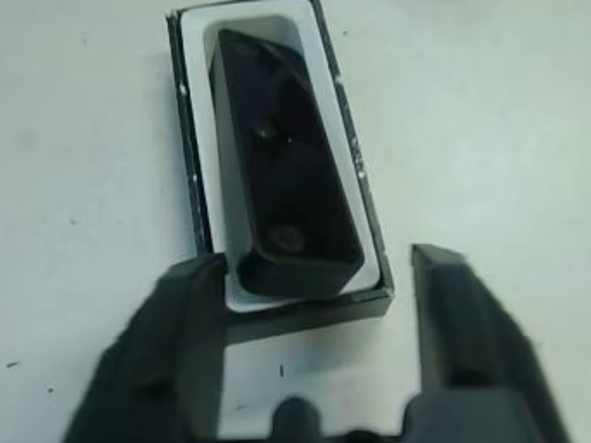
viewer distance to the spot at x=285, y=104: 15.4 centimetres
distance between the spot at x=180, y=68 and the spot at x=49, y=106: 5.5 centimetres
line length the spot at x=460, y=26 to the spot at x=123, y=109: 12.3 centimetres
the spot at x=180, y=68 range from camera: 16.2 centimetres
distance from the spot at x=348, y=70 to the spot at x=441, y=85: 3.3 centimetres
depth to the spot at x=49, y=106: 18.5 centimetres
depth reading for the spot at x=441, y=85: 18.2 centimetres
